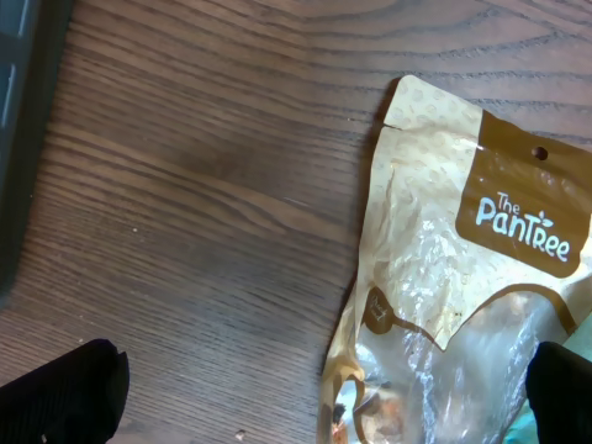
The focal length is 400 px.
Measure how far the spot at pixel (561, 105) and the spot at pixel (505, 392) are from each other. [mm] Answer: Around 144 millimeters.
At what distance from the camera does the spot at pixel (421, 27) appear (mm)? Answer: Around 190 millimeters.
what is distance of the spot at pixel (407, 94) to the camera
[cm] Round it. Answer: Around 18 centimeters.
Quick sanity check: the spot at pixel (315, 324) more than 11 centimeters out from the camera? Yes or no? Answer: Yes.
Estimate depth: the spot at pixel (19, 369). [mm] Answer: Around 252 millimeters.
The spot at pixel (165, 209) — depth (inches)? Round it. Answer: Around 9 inches.
